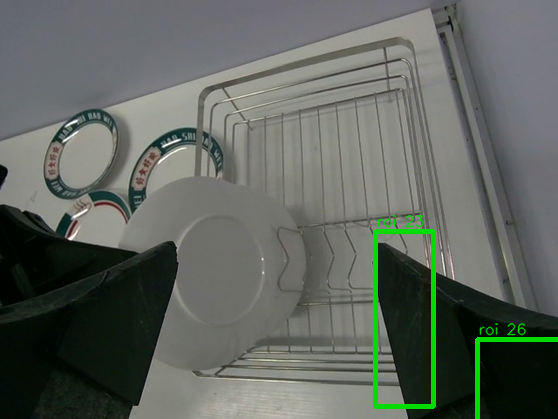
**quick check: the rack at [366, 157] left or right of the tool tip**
Right

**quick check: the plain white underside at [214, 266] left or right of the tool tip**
Left

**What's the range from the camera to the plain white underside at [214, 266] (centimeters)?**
34.2 cm

